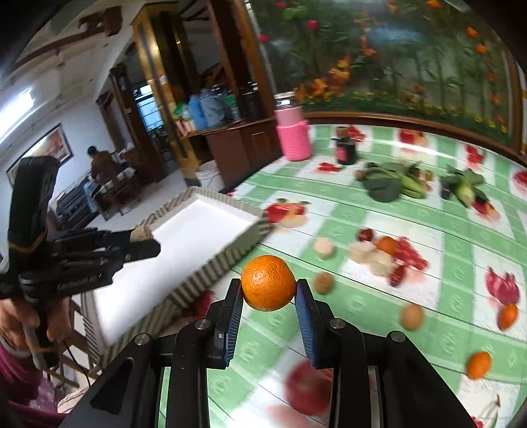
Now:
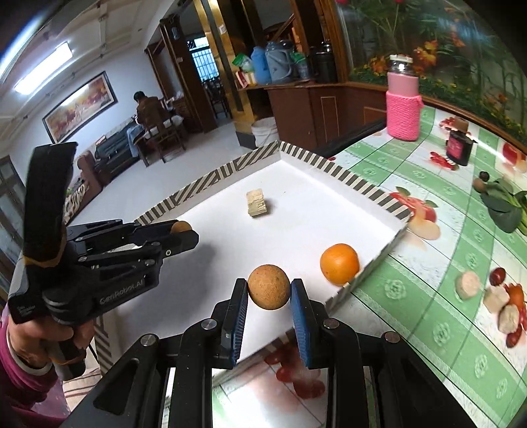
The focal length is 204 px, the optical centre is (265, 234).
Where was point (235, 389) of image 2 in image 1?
hidden
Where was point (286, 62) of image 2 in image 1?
[218, 107]
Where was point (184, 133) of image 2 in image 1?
[137, 184]
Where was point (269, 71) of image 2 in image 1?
[205, 118]
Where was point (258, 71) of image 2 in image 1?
[196, 118]
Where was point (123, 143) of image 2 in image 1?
[81, 199]
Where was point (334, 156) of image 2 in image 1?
[235, 188]
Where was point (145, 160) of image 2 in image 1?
[104, 214]
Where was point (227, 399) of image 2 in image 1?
hidden
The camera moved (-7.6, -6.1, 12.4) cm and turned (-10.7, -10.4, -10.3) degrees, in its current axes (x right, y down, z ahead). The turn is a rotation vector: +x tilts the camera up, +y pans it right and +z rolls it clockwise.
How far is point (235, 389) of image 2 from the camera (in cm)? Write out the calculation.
In image 1: hidden, so can't triangulate
Estimated depth ~ 13.1 cm
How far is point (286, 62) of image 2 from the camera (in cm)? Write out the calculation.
In image 1: (218, 107)
Lens distortion: too large to triangulate
Estimated depth ~ 104.9 cm
